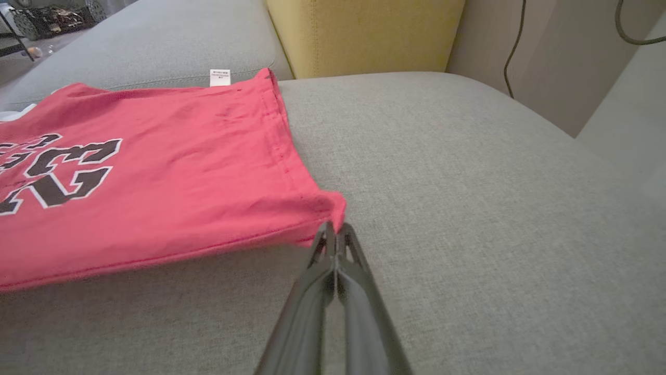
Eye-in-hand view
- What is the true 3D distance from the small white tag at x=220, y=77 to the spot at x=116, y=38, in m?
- Approximately 0.310 m.
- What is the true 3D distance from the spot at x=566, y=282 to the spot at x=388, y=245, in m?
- Approximately 0.115 m.
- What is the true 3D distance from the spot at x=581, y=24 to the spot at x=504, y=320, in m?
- Approximately 0.471 m.
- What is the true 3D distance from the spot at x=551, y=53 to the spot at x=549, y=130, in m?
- Approximately 0.199 m.
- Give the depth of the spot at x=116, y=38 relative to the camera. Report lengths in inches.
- Roughly 21.7 in.
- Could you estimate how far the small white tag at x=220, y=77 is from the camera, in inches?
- The depth is 19.1 in.
